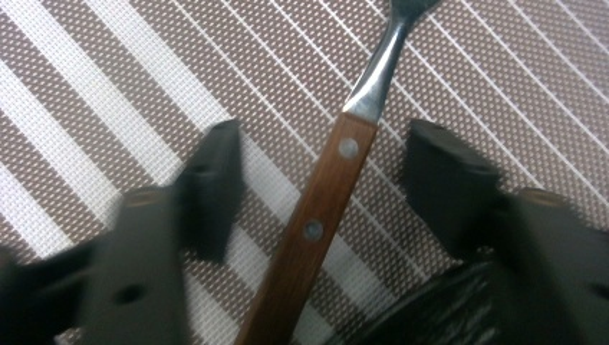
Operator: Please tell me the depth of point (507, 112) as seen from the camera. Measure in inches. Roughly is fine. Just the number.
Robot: 4
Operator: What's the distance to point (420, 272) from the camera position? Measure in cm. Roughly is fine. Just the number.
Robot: 11
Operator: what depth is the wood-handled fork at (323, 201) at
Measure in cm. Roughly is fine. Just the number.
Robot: 9
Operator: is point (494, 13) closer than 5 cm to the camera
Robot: No.
